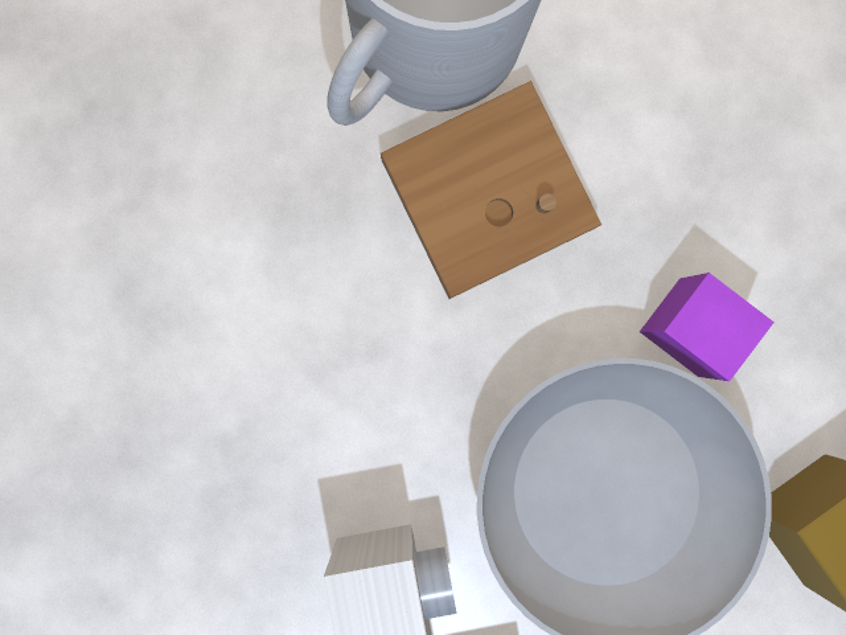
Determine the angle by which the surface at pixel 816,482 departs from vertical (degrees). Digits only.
0

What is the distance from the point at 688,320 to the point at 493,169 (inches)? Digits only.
4.7

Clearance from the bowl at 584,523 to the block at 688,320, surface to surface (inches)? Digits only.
0.3

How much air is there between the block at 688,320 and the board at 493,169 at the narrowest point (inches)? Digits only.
2.0

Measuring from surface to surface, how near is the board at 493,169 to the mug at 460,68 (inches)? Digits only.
0.2

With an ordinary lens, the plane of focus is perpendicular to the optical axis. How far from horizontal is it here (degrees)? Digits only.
2

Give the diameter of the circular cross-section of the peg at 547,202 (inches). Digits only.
0.3

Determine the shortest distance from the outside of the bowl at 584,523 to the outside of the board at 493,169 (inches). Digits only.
2.3

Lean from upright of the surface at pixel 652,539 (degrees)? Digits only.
90

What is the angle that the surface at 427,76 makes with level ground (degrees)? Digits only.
90

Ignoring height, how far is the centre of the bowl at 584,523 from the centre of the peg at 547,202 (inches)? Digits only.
5.9

